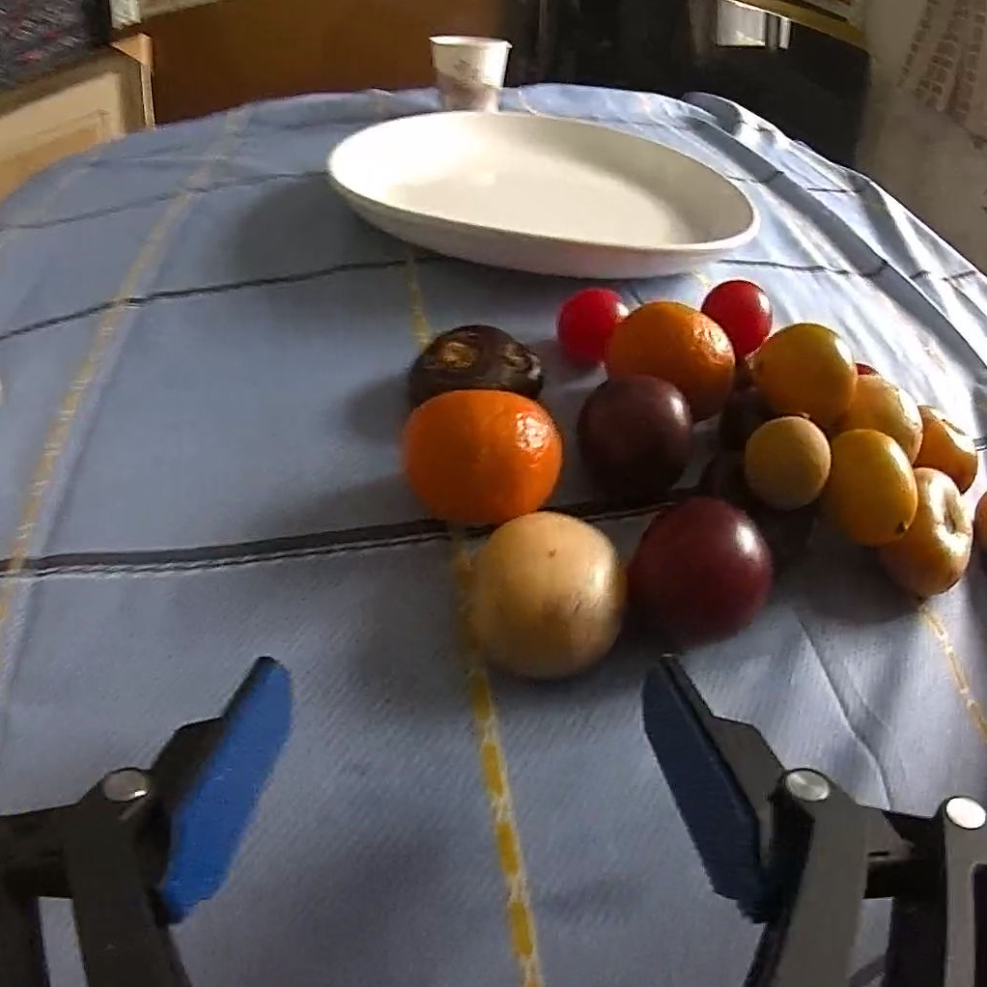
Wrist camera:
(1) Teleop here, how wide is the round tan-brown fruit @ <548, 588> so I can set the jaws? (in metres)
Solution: about 0.039 meters
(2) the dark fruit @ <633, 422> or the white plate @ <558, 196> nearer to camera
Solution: the dark fruit
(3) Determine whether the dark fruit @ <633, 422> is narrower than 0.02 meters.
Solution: no
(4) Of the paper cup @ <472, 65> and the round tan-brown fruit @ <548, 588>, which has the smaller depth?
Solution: the round tan-brown fruit
